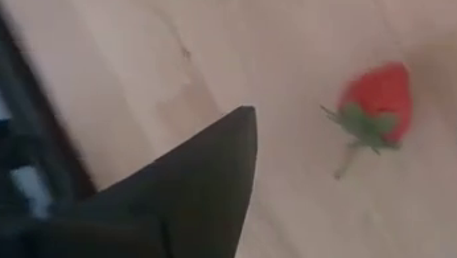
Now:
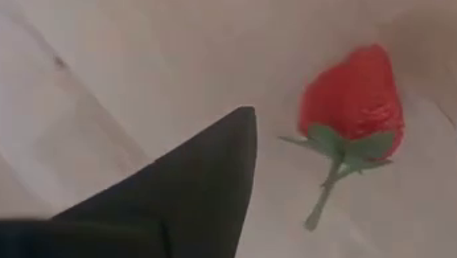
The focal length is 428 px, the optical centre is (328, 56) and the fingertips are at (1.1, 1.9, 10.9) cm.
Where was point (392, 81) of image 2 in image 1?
[406, 82]
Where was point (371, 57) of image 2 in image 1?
[394, 69]
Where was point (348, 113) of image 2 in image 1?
[372, 102]
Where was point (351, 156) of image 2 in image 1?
[371, 134]
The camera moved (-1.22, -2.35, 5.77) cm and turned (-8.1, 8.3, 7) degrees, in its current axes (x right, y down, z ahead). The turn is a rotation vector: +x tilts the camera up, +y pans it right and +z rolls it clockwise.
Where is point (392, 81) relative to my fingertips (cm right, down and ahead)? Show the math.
Same point in image 1: (406, 82)
Lens distortion: small
With the camera's turn undone = (406, 82) rotated by (8.1, -8.3, -7) degrees = (342, 16)
Shift in y = 16 - 81 = -65 px
Pixels from centre = 16 - 56 = -40 px
Depth = (focal length * move down - pixels from centre * move ahead) / shift = (428 * (-2.35) - (-40) * 5.77) / (-65) = (-1005.8 - (-230.8)) / (-65) = -775 / (-65) = 11.9 cm
Right of the camera = (x - centre x) * depth / focal length = (392 - 328) * 11.9 / 428 = 1.8 cm
Down from the camera = (y - centre y) * depth / focal length = (81 - 56) * 11.9 / 428 = 0.7 cm
Offset = (right, down, depth) - fingertips = (1.8, 0.7, 11.9) - (1.1, 1.9, 10.9) = (0.7, -1.2, 1.0) cm
Between the fingers? maybe
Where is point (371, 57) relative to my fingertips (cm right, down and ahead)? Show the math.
Same point in image 1: (394, 69)
Lens distortion: small
With the camera's turn undone = (394, 69) rotated by (8.1, -8.3, -7) degrees = (329, 4)
Shift in y = 4 - 57 = -53 px
Pixels from centre = 4 - 56 = -52 px
Depth = (focal length * move down - pixels from centre * move ahead) / shift = (428 * (-2.35) - (-52) * 5.77) / (-53) = (-1005.8 - (-300.04)) / (-53) = -705.76 / (-53) = 13.3 cm
Right of the camera = (x - centre x) * depth / focal length = (371 - 328) * 13.3 / 428 = 1.3 cm
Down from the camera = (y - centre y) * depth / focal length = (57 - 56) * 13.3 / 428 = 0.0 cm
Offset = (right, down, depth) - fingertips = (1.3, 0.0, 13.3) - (1.1, 1.9, 10.9) = (0.2, -1.9, 2.4) cm
Between the fingers? no
